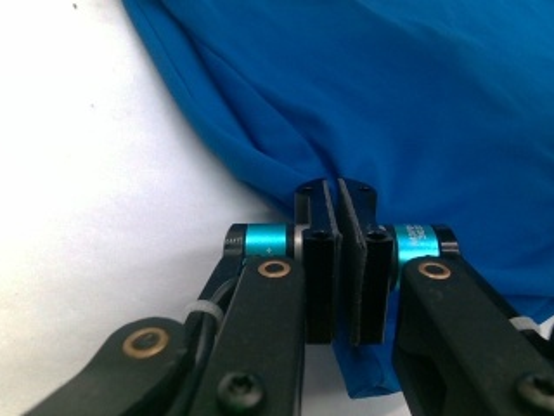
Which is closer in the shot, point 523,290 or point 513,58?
point 523,290

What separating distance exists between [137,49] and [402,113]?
4.21 inches

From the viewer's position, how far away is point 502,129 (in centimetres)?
16.5

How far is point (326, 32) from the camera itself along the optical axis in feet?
0.541

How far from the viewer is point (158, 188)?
0.115 metres

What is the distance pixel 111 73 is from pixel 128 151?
0.033 meters

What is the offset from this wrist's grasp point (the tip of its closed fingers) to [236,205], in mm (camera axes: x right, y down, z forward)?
(-29, -8, 5)

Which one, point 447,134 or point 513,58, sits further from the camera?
point 513,58

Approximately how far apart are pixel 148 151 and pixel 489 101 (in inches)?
5.99

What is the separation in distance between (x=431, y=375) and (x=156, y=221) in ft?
0.265

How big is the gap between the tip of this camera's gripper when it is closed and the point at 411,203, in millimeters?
36

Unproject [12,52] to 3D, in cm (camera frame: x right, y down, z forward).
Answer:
(-8.6, -5.1, 12.7)

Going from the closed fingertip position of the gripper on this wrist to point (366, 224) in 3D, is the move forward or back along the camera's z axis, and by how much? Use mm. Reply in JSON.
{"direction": "back", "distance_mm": 28}

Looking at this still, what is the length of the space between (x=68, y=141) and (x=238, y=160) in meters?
0.053

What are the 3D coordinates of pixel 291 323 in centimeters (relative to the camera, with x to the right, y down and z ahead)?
(0.2, 1.9, 6.1)

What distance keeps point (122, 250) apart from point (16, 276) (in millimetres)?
24

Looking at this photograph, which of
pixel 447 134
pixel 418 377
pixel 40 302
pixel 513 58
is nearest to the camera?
pixel 418 377

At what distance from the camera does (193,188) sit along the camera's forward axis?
11.8 centimetres

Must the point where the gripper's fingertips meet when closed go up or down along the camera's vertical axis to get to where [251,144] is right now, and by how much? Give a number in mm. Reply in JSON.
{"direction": "up", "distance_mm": 27}

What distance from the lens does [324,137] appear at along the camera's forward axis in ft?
0.424

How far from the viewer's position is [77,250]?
10.1cm

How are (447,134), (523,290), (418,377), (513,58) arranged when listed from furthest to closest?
(513,58), (447,134), (523,290), (418,377)

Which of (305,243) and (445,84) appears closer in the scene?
(305,243)

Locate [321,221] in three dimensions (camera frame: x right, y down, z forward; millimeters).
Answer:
(10, 3, 87)

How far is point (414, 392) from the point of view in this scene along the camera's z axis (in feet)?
0.231

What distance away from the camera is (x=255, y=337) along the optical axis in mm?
58

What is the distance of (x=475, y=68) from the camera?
6.92 inches
